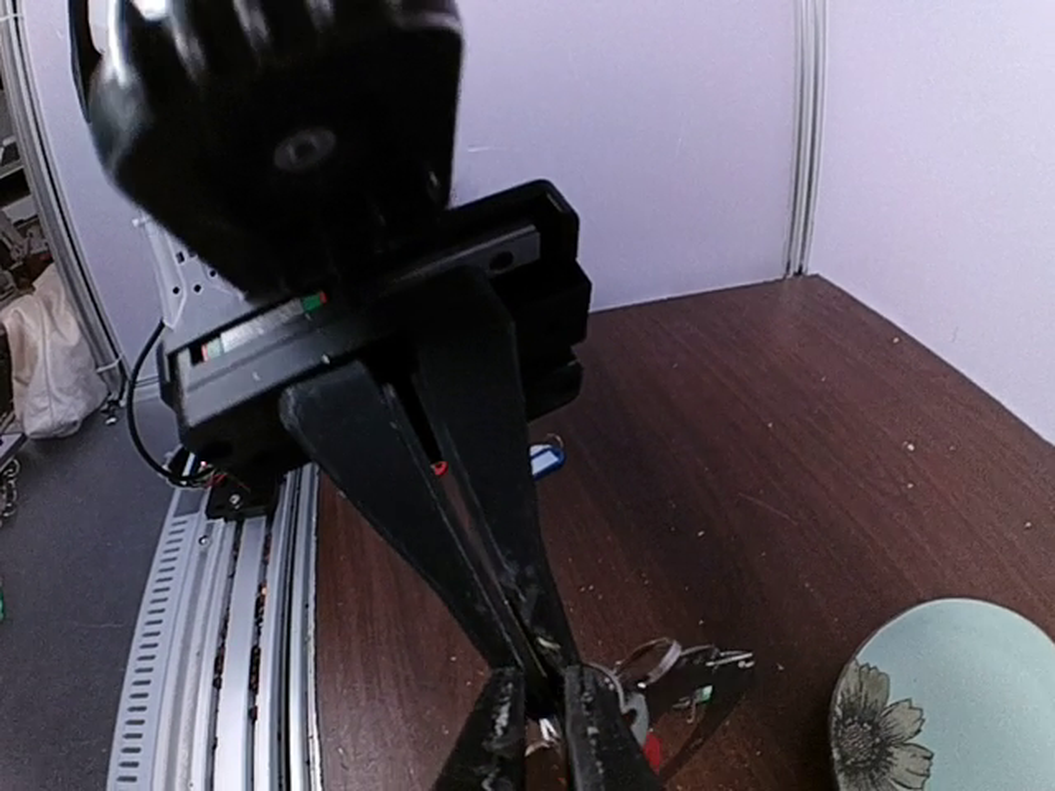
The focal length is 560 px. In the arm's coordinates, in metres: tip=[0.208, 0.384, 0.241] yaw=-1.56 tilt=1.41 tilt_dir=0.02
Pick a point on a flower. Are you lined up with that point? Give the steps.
Flower: pixel (874, 729)
Where the gripper would land if lowered straight down: below the image
Error right in the image: about 0.178 m
Error up in the image: about 0.050 m
Image right, in the arm's axes = (cos(yaw), sin(yaw)) = (cos(-1.56), sin(-1.56)) = (0.011, -1.000)
Image up, in the arm's axes = (-sin(yaw), cos(yaw)) = (1.000, 0.011)
Move = error right * image right + error up * image up = 0.178 * (0.011, -1.000) + 0.050 * (1.000, 0.011) = (0.052, -0.177) m
New position = tip + move = (0.208, 0.384) + (0.052, -0.177) = (0.260, 0.207) m
Distance to move = sqrt(0.052^2 + (-0.177)^2) = 0.184 m
Lined up (within 0.02 m)? 0.184 >= 0.02, so no
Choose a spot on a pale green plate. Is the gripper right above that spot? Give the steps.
Pale green plate: pixel (943, 704)
Where the gripper would land if lowered straight down: below the image
Error right in the image: about 0.232 m
Error up in the image: about 0.052 m
Image right, in the arm's axes = (cos(yaw), sin(yaw)) = (cos(-1.56), sin(-1.56)) = (0.011, -1.000)
Image up, in the arm's axes = (-sin(yaw), cos(yaw)) = (1.000, 0.011)
Move = error right * image right + error up * image up = 0.232 * (0.011, -1.000) + 0.052 * (1.000, 0.011) = (0.055, -0.231) m
New position = tip + move = (0.208, 0.384) + (0.055, -0.231) = (0.263, 0.153) m
Distance to move = sqrt(0.055^2 + (-0.231)^2) = 0.237 m
Lined up (within 0.02 m)? 0.237 >= 0.02, so no
